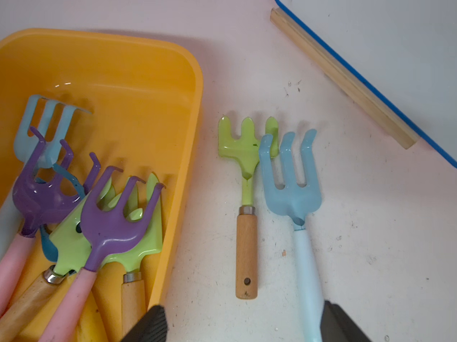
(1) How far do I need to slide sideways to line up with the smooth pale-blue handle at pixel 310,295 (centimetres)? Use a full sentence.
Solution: The lateral shift required before the jaws line up with the smooth pale-blue handle at pixel 310,295 is 6.1 centimetres right.
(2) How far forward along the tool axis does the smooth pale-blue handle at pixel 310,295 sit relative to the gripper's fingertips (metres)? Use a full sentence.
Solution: Looking down the gripper's axis, the fingertips are behind the smooth pale-blue handle at pixel 310,295 by 0.105 metres.
